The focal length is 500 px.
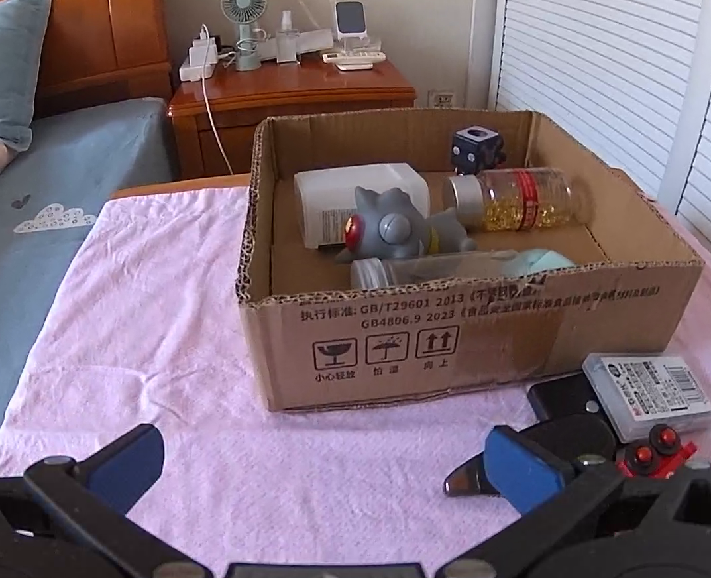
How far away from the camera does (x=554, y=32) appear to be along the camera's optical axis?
0.91 m

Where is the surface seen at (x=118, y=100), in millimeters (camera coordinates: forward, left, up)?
(952, 520, 428)

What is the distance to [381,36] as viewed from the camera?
3.900ft

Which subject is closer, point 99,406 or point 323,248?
point 99,406

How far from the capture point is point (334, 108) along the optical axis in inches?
35.31

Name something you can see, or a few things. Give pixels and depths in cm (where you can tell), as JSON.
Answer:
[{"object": "dark cube", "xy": [475, 142], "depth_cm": 37.5}, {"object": "clear bottle", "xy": [435, 271]}, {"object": "white bottle", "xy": [328, 199], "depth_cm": 30.3}]

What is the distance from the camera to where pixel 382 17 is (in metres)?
1.16

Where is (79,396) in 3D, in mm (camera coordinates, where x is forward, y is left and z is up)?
(252, 161, -62)

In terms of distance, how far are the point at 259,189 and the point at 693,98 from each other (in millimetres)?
620

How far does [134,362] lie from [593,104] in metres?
0.92

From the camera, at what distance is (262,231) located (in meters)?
0.29

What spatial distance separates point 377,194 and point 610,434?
0.18 metres

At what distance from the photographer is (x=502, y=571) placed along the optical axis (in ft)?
0.19

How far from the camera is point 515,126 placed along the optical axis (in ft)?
1.39

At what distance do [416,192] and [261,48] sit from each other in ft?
2.94

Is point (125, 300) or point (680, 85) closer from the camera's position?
point (125, 300)

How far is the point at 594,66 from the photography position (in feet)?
2.64
